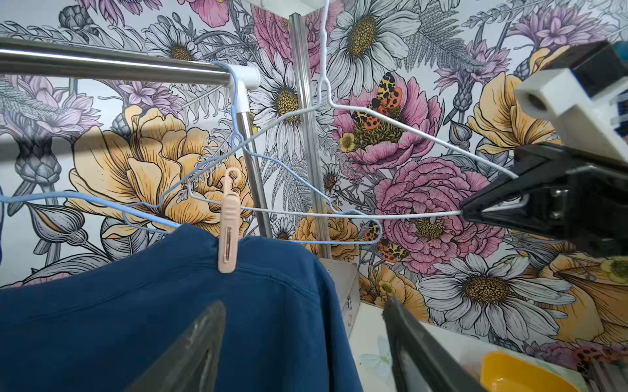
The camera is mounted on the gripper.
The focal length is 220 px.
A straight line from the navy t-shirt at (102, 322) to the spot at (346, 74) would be 73.1 centimetres long.
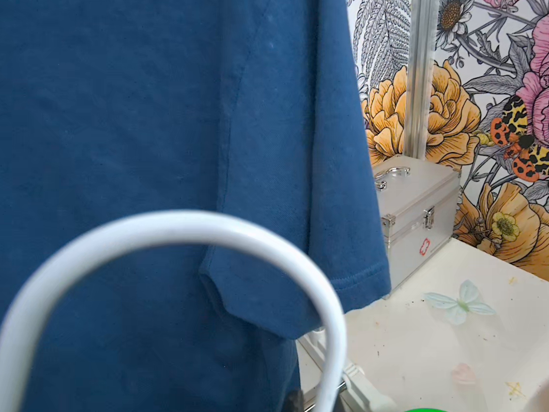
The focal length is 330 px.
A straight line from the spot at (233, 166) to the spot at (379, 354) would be 44.3 centimetres long.
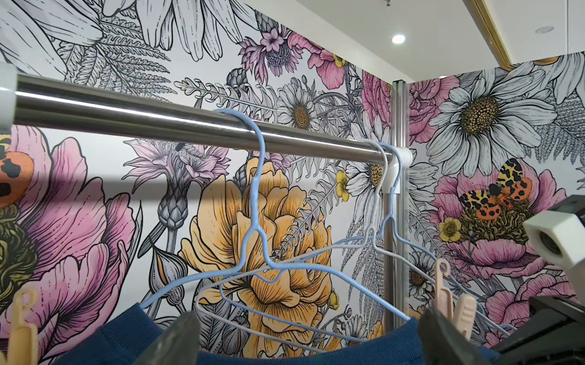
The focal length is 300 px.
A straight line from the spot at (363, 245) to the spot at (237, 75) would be 47.3 centimetres long.
